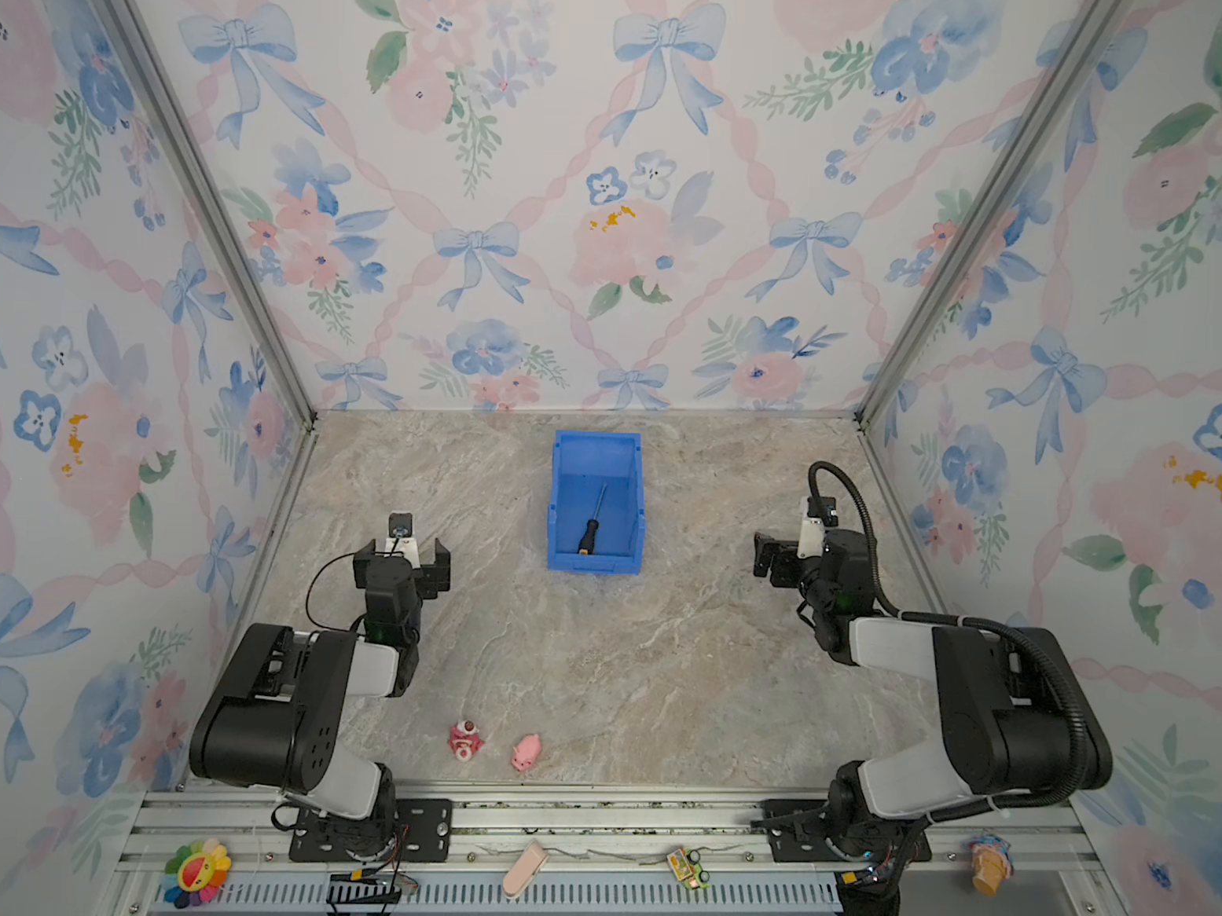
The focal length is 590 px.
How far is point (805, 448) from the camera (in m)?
1.17
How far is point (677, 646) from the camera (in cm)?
91.8
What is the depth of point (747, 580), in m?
0.99
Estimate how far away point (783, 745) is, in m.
0.82
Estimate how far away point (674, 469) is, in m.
1.14
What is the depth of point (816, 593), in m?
0.79
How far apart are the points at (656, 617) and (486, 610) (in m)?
0.28
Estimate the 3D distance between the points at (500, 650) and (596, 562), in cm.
20.4
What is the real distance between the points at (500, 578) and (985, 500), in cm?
78.7
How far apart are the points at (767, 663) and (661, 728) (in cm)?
19.7
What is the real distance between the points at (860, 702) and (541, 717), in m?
0.47
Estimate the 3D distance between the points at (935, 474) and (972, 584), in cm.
21.2
